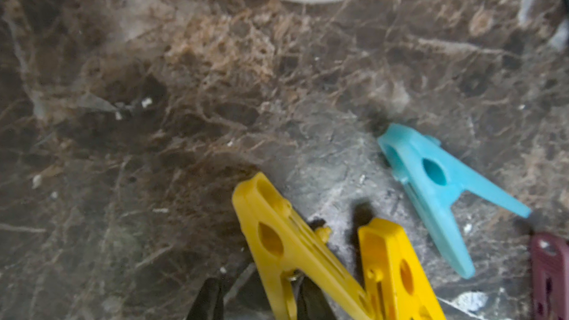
[request] Tell me how far the end effector's fingertips are from the yellow clothespin @ [287, 249]. Use cm. Leave out the unit.
[reply] 2.3
